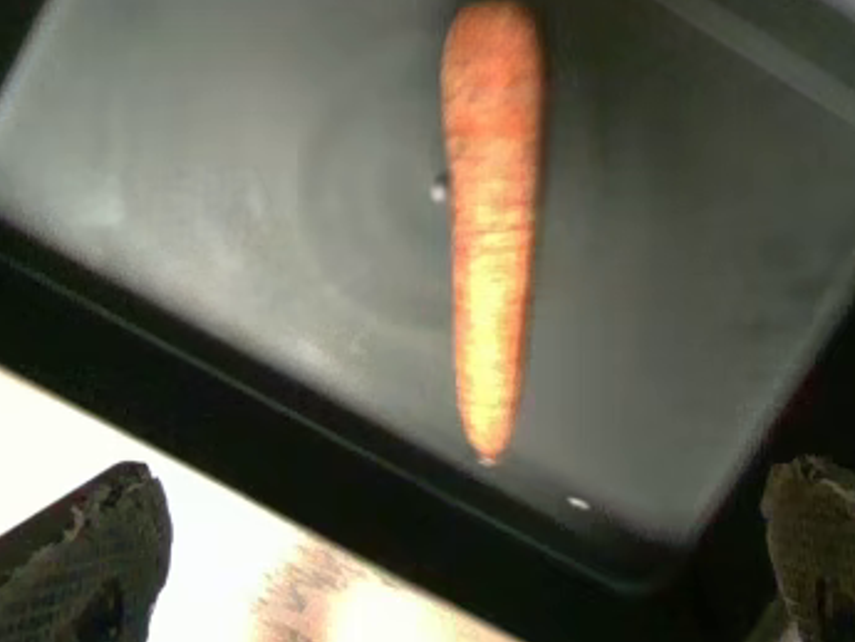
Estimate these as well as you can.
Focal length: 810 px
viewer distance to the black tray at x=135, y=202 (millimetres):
235
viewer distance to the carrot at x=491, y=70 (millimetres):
210
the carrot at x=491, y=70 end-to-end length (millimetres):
131
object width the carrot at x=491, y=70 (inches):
0.9
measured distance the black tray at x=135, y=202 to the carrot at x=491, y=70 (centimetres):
11.2
